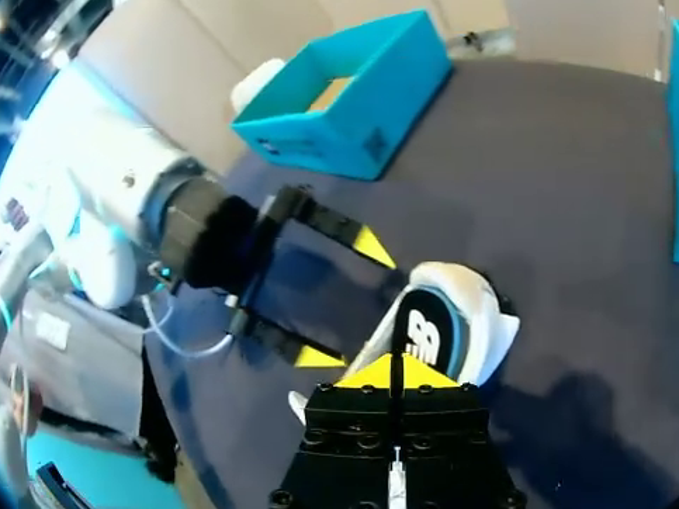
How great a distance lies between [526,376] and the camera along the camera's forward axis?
212mm

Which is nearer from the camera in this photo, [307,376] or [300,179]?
[307,376]

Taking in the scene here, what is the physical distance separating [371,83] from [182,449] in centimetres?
76.7

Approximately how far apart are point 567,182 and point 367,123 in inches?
10.73

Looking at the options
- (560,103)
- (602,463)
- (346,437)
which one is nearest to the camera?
(346,437)

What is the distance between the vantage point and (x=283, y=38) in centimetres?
166.2

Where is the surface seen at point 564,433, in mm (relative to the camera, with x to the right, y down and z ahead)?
(184, 162, 166)

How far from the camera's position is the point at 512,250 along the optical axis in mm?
269

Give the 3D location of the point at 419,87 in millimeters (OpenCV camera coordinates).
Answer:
(122, -277, 422)

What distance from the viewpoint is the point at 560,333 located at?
207 millimetres

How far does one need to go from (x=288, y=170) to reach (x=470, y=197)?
402mm

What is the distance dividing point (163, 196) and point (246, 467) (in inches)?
15.71

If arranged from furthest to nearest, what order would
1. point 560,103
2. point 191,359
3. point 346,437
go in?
point 191,359
point 560,103
point 346,437

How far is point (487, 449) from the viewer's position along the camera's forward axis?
57 mm

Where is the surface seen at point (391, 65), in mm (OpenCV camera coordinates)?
(64, -278, 368)

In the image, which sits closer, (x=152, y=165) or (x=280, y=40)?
(x=152, y=165)

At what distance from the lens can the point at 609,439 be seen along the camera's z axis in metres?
0.134

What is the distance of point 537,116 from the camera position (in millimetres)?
310

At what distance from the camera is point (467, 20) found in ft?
4.916

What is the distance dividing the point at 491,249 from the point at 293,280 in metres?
0.288

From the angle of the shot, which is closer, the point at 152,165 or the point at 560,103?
the point at 152,165

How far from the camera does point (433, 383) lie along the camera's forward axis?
88 mm

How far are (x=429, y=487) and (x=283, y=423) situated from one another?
14.28 inches
